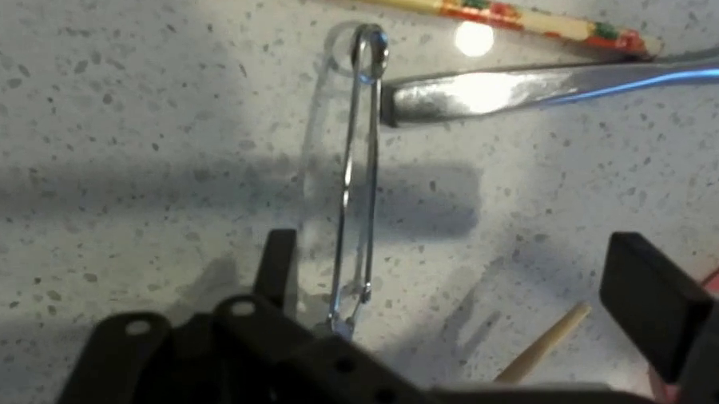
the spot at (213, 42) vs the spot at (677, 205) farther:
spot at (677, 205)
the spot at (575, 390) vs the strainer seen at (372, 179) farther:
strainer seen at (372, 179)
the spot at (465, 64) vs the spot at (706, 249) farther:
spot at (706, 249)
distance from camera to the spot at (430, 219) (cm):
20.8
